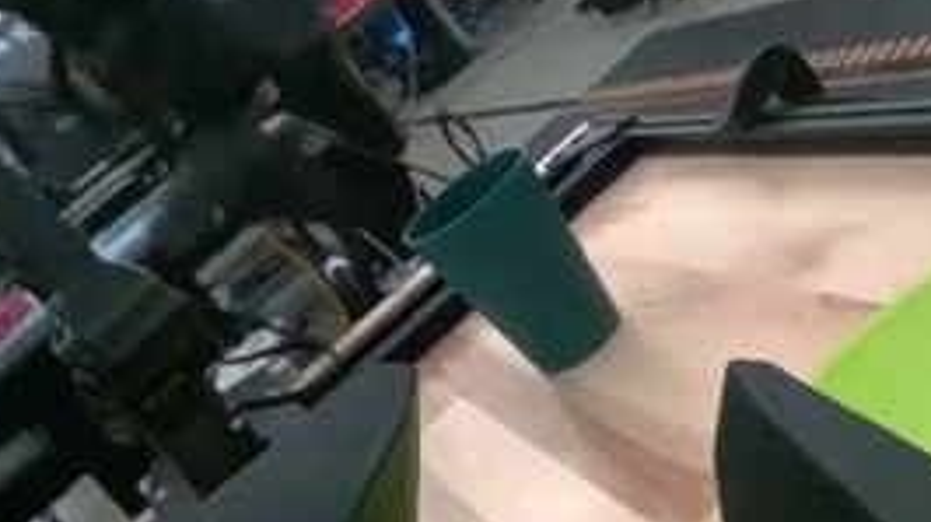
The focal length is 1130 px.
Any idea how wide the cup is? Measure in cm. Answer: around 6.8 cm
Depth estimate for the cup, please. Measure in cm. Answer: around 59.8 cm
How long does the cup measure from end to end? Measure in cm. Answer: around 12.5 cm
